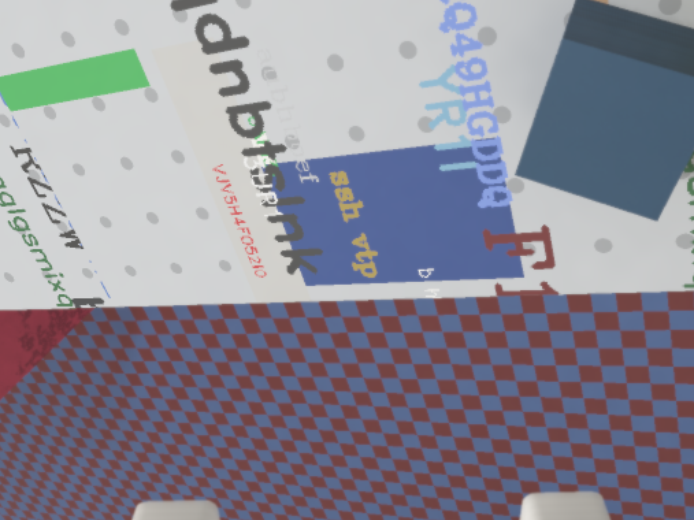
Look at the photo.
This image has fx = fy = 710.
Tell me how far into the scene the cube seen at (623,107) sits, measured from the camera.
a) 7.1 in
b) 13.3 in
a)
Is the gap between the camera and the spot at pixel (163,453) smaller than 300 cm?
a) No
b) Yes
b)
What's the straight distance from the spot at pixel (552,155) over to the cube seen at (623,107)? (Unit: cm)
2.3 cm
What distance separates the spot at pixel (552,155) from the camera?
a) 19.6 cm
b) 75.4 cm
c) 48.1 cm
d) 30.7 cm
a)
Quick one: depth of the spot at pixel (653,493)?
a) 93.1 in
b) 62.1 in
b)
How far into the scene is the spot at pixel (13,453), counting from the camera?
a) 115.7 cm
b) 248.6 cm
b)
